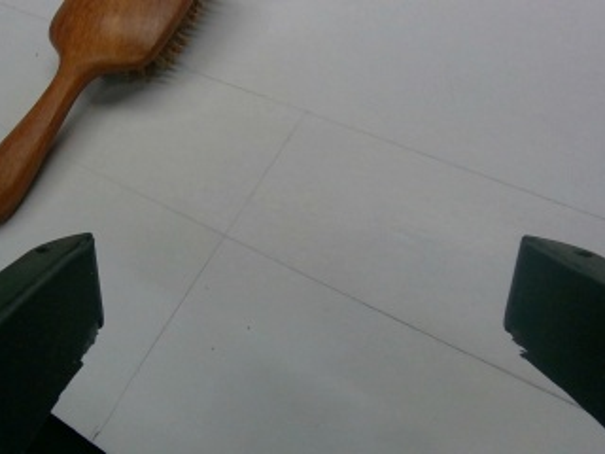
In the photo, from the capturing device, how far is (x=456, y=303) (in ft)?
0.645

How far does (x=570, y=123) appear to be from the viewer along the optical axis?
244 millimetres

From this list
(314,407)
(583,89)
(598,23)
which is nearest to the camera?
(314,407)

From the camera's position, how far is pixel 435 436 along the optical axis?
0.172 m

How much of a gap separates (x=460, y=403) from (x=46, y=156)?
0.243 meters

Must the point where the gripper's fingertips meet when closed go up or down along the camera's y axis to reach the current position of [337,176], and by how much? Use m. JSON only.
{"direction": "up", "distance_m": 0.034}

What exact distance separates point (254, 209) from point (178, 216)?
41 mm

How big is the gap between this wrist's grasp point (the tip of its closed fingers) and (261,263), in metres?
0.095

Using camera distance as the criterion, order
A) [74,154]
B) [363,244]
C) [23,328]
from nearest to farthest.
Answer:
[23,328]
[363,244]
[74,154]

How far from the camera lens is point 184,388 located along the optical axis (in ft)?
0.582

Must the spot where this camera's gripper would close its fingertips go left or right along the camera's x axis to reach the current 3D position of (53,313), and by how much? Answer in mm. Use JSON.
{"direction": "left", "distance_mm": 42}

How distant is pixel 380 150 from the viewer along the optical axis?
0.235 meters

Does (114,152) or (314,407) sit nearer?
(314,407)

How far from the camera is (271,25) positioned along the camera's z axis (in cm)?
28.4

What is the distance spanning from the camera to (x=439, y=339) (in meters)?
0.189

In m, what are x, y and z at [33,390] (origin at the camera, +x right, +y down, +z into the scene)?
(-0.044, 0.027, 0.063)

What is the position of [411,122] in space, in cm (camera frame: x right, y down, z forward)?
(6.2, -6.1, 24.5)

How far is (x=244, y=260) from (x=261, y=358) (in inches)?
1.92

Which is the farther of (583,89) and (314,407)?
(583,89)

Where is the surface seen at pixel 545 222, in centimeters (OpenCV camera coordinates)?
(12.0, -0.2, 21.6)

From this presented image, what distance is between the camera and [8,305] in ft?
0.192

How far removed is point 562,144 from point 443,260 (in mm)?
101

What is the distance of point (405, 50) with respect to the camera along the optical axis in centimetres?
27.2

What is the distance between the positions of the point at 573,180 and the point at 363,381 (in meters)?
0.153

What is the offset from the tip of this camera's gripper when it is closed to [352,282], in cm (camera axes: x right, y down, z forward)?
(2.5, 2.0, 8.8)

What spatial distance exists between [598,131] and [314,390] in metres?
0.209

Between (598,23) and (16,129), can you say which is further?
(598,23)
